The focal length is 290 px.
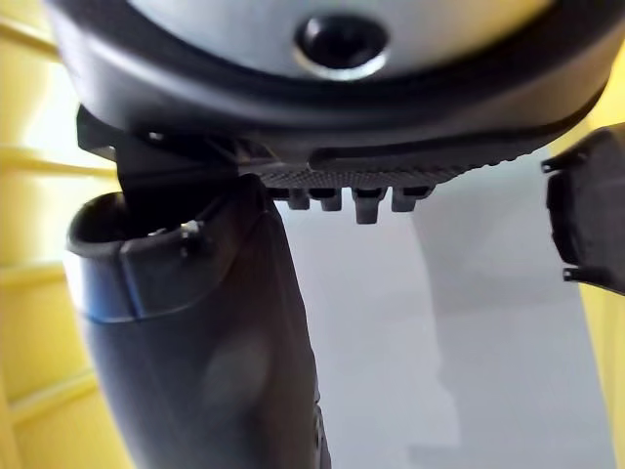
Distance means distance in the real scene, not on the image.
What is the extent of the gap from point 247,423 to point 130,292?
3.7 cm

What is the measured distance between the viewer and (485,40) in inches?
1.94

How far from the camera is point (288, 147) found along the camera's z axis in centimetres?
6.4

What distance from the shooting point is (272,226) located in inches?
2.82

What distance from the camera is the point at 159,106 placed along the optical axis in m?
0.056

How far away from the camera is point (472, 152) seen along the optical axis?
0.068 metres

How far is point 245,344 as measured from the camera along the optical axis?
0.197 feet

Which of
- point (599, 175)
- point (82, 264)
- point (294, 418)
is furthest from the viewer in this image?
point (599, 175)

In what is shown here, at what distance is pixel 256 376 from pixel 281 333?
11mm

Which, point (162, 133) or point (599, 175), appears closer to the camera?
point (162, 133)

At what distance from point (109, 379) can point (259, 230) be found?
0.127 ft

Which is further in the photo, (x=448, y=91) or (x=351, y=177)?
(x=351, y=177)

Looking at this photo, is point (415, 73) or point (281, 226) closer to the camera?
point (415, 73)

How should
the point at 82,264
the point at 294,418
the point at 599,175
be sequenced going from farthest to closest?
the point at 599,175 > the point at 294,418 > the point at 82,264

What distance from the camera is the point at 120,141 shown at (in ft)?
0.204

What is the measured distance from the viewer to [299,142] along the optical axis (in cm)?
6.2

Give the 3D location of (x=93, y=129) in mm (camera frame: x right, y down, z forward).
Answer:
(-48, -24, 63)

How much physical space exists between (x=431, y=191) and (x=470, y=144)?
50 millimetres

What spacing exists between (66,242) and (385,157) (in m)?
0.065

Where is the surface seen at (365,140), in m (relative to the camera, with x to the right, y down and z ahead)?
(0.010, -0.021, 0.062)

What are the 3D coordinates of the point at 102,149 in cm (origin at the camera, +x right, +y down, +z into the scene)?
(-4.7, -2.0, 6.5)

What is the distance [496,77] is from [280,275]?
0.058m

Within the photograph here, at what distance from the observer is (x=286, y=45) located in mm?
51
